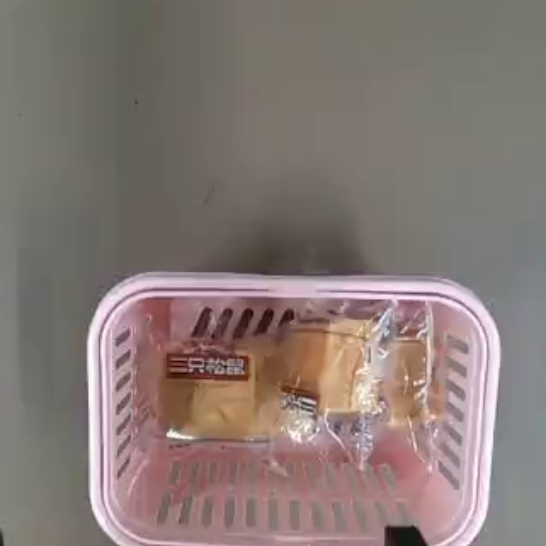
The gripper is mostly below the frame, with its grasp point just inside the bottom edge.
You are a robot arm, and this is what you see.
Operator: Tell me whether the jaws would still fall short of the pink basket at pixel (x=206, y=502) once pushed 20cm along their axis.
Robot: yep
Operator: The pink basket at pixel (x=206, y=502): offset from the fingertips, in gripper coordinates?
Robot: left by 1.7cm; down by 14.4cm; forward by 34.9cm
